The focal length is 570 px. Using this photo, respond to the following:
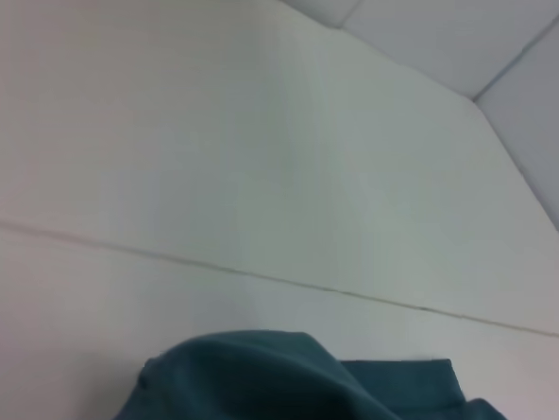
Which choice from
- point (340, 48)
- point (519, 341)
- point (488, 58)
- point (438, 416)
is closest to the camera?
point (438, 416)

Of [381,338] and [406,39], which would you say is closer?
[381,338]

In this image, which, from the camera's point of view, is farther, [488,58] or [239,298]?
[488,58]

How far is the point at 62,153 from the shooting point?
0.46m

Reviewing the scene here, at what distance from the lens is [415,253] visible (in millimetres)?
680

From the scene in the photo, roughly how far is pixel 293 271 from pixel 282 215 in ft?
0.23

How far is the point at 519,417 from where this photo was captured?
585 mm

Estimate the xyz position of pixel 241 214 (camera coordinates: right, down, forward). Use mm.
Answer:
(-36, 4, 543)

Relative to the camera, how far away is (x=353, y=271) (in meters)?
0.59

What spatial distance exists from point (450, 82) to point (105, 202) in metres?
0.89

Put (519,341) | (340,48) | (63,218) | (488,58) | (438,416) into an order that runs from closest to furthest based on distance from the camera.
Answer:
1. (63,218)
2. (438,416)
3. (519,341)
4. (340,48)
5. (488,58)

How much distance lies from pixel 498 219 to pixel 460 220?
0.11m

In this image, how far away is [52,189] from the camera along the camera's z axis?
43.5cm

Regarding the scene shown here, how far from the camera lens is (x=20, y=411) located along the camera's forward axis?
32.2 centimetres

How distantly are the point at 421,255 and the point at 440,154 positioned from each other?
11.39 inches

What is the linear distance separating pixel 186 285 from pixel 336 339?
146 mm

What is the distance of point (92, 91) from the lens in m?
0.53

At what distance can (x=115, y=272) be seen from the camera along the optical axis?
418 millimetres

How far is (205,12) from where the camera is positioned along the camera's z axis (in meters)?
0.77

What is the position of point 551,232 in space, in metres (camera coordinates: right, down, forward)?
(0.460, 0.038, 0.985)

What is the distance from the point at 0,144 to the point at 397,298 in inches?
15.58

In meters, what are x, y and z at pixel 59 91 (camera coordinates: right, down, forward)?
(-0.193, -0.104, 0.508)

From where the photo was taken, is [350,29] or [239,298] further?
[350,29]
